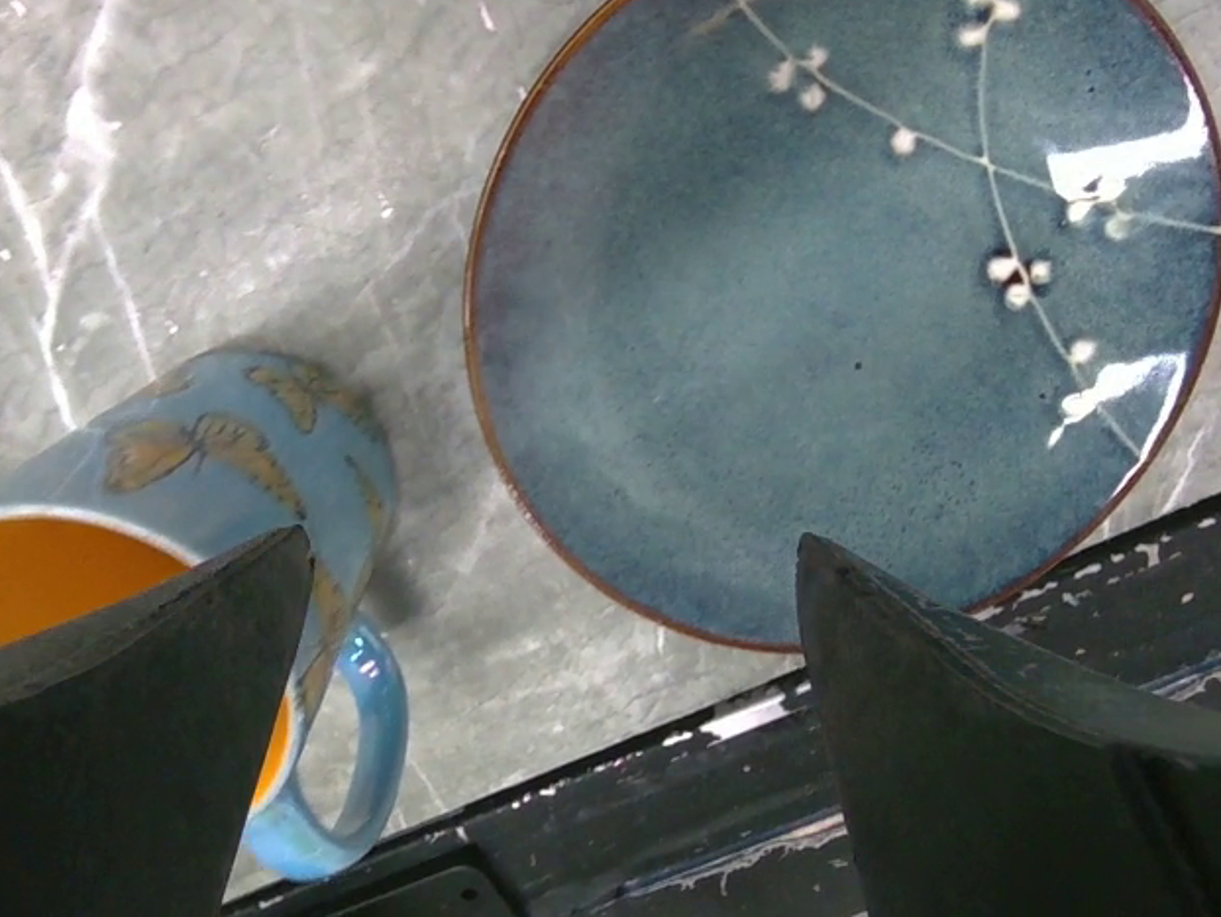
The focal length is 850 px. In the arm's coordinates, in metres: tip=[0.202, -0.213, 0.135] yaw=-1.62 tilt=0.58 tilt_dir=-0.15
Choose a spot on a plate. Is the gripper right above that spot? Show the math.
Plate: pixel (847, 248)
Going straight down, the gripper lands at: (540, 401)
Offset right in the image ~ 0.089 m
Offset up in the image ~ 0.043 m
Image right, in the arm's axes = (cos(yaw), sin(yaw)) = (cos(-1.62), sin(-1.62)) = (-0.049, -0.999)
Image up, in the arm's axes = (-sin(yaw), cos(yaw)) = (0.999, -0.049)
Move = offset right * image right + offset up * image up = 0.089 * (-0.049, -0.999) + 0.043 * (0.999, -0.049) = (0.039, -0.091) m
Target = tip + move = (0.202, -0.213) + (0.039, -0.091) = (0.241, -0.304) m
Length of the move = sqrt(0.039**2 + (-0.091)**2) = 0.099 m
Lined up (within 0.02 m)? 0.099 >= 0.02, so no
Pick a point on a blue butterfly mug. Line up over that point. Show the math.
Blue butterfly mug: pixel (240, 450)
Going straight down, the gripper lands at: (540, 401)
Offset right in the image ~ -0.070 m
Offset up in the image ~ 0.003 m
Image right, in the arm's axes = (cos(yaw), sin(yaw)) = (cos(-1.62), sin(-1.62)) = (-0.049, -0.999)
Image up, in the arm's axes = (-sin(yaw), cos(yaw)) = (0.999, -0.049)
Move = offset right * image right + offset up * image up = -0.070 * (-0.049, -0.999) + 0.003 * (0.999, -0.049) = (0.006, 0.070) m
Target = tip + move = (0.202, -0.213) + (0.006, 0.070) = (0.208, -0.143) m
Length of the move = sqrt(0.006**2 + 0.070**2) = 0.070 m
Lined up already (within 0.02 m)? 0.070 >= 0.02, so no
